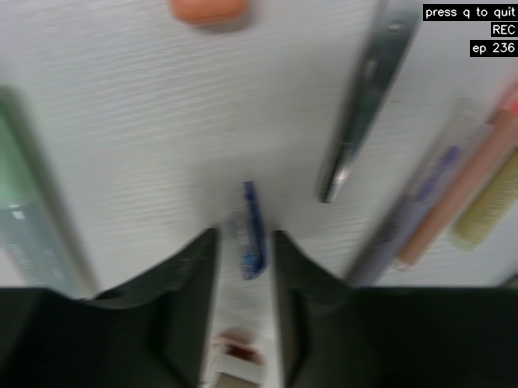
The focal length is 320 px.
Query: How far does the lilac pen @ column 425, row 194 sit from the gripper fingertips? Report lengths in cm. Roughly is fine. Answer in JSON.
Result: {"value_cm": 8}
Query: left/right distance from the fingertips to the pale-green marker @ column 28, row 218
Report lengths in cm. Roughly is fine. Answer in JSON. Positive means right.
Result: {"right_cm": -9}
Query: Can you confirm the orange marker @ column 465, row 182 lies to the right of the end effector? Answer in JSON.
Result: {"value": true}
